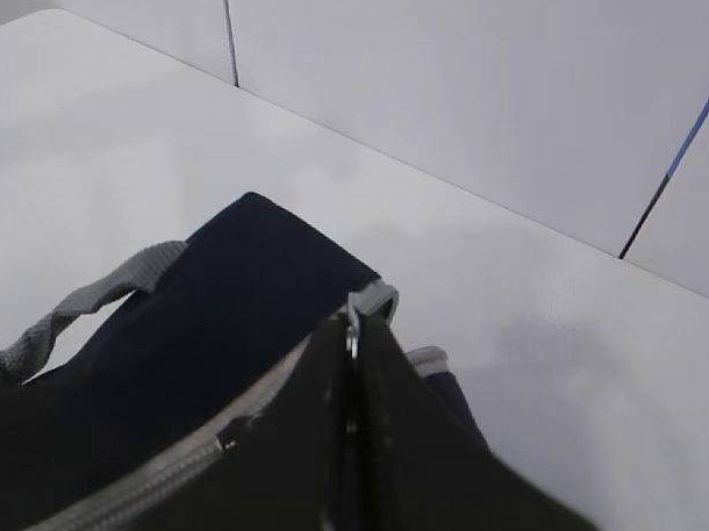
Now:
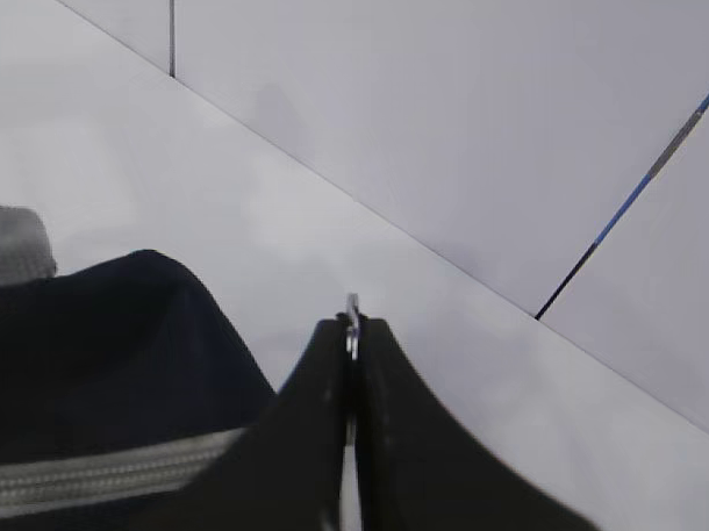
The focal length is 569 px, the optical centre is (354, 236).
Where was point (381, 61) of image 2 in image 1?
[430, 36]
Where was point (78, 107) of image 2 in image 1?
[162, 129]
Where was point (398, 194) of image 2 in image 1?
[463, 160]
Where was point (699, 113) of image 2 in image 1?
out of view
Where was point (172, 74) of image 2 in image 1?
[236, 84]
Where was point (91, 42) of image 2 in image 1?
[161, 69]
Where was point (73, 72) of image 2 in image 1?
[151, 99]
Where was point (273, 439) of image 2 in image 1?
on the gripper
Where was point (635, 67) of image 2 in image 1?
out of view
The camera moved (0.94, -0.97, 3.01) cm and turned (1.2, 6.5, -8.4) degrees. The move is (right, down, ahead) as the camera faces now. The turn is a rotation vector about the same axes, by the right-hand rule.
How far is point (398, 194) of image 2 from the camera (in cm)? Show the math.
Match in image 1: (463, 160)
Lens distortion: small
Corrected for the turn = (463, 160) rotated by (-1.2, -6.5, 8.4) degrees = (406, 185)
Parallax in y = 185 - 194 = -9 px, too small to triangulate
Depth by eye ~ 47.1 cm
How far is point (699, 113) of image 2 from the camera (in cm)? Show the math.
Match in image 1: out of view, so can't triangulate
Depth by eye ~ 31.2 cm
